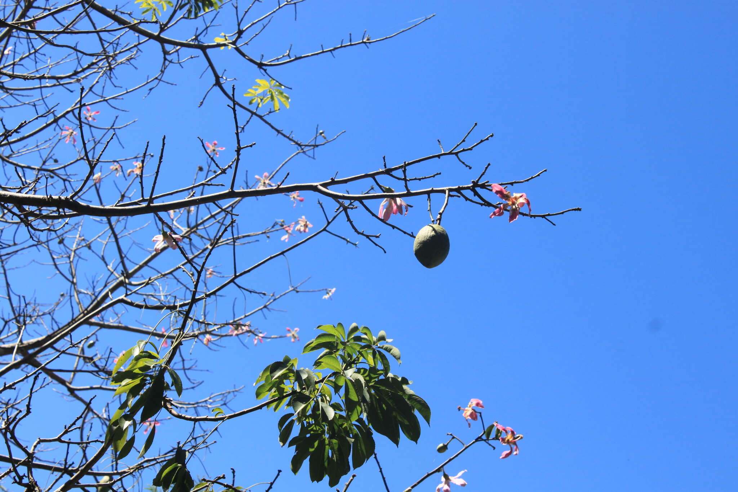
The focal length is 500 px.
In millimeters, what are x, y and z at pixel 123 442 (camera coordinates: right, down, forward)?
(-872, 698, 1788)

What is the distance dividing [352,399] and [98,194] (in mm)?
2550

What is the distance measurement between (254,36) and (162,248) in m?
1.66

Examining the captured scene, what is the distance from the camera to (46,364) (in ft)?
7.07

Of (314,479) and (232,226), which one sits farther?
(232,226)

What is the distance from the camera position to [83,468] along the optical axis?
1.84 metres

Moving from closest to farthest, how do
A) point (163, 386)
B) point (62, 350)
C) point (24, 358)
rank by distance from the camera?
point (163, 386) < point (62, 350) < point (24, 358)

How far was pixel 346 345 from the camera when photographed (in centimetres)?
193

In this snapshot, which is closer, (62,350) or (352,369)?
(352,369)

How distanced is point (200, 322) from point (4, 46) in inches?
98.4

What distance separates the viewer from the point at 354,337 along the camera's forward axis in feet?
6.40

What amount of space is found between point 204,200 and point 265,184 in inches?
146

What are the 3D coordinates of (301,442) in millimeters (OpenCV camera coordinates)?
(-244, 714, 1829)

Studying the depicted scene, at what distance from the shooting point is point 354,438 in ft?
6.10

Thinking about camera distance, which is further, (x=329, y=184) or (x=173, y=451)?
(x=173, y=451)

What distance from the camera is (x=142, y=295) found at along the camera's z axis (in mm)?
4031

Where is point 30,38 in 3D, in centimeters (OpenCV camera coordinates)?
(-204, -125, 303)

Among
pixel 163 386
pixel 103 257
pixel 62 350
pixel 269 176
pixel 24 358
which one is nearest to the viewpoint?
pixel 163 386

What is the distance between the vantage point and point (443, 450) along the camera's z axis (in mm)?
2914

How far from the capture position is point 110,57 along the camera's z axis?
3.37m

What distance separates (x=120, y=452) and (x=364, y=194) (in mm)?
1279

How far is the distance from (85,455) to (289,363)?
158cm

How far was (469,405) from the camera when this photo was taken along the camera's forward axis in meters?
3.83
